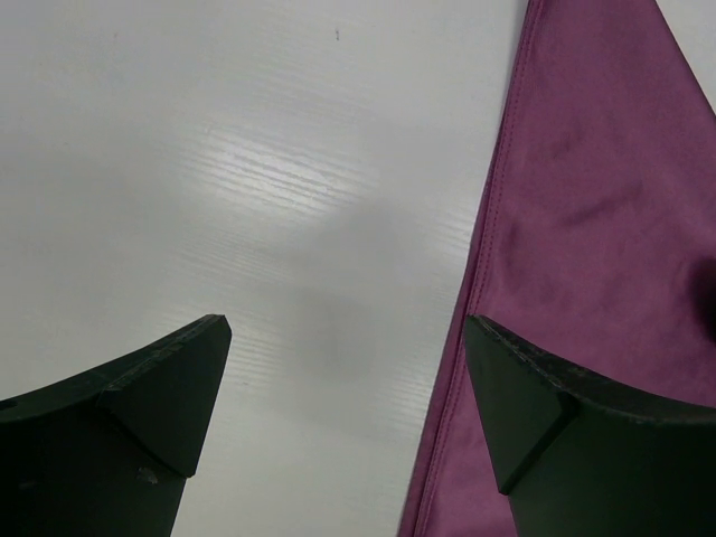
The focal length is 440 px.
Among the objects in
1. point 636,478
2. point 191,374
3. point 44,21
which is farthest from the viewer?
point 44,21

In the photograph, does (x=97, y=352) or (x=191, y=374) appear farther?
(x=97, y=352)

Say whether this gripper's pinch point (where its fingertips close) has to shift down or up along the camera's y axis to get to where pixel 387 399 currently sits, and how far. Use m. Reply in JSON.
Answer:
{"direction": "down", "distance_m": 0.058}

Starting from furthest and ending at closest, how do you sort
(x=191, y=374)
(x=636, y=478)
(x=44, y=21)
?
(x=44, y=21) → (x=191, y=374) → (x=636, y=478)

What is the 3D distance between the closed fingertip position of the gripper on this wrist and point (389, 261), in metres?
0.11

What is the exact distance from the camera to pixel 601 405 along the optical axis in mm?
71

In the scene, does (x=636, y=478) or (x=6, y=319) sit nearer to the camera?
(x=636, y=478)

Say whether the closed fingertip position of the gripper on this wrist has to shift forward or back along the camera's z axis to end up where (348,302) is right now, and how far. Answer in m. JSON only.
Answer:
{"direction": "forward", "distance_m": 0.103}

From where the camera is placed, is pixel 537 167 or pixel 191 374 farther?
pixel 537 167

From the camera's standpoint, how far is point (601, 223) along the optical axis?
9.94 inches

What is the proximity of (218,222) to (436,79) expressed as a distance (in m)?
0.14

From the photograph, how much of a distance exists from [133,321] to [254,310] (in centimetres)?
6.9

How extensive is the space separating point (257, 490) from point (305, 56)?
253 millimetres

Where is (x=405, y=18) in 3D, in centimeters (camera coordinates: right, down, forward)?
(2.4, -13.9, 23.5)

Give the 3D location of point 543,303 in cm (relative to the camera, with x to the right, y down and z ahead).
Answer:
(10.7, 1.7, 25.7)

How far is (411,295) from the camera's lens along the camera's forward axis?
0.25 meters

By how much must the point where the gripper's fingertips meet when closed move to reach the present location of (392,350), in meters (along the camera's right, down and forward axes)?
(0.024, 0.028, 0.108)

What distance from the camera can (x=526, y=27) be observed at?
0.23m

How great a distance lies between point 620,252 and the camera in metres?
0.26

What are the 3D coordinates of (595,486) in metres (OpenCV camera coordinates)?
(0.036, 0.033, 0.067)

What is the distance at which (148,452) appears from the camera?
9.4 cm

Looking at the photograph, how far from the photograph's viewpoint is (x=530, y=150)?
0.25 metres

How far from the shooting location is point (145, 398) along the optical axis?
3.68 inches

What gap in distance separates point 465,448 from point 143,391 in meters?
0.22

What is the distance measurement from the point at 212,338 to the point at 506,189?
7.25 inches

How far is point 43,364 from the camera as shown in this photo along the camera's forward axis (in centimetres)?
24.9
